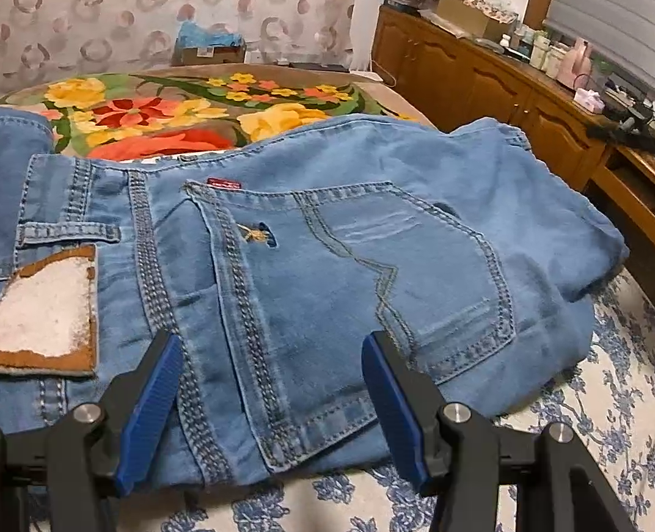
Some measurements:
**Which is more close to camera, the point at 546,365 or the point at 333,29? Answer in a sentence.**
Checking the point at 546,365 against the point at 333,29, the one with less depth is the point at 546,365.

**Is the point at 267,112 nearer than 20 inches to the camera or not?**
nope

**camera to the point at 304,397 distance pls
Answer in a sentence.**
The point at 304,397 appears at a camera distance of 6.0 inches.

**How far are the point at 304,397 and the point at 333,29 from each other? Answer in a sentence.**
From the point at 304,397 to the point at 333,29 it is 84.3 inches.

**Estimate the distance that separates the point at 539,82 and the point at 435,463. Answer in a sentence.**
The vector from the point at 539,82 to the point at 435,463 has a length of 61.7 inches.

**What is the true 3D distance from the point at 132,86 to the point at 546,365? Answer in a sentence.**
The segment joining the point at 132,86 and the point at 546,365 has a length of 48.5 inches.

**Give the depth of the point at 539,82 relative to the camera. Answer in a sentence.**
The z-distance from the camera to the point at 539,82 is 46.3 inches.

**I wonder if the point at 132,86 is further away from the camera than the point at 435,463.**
yep

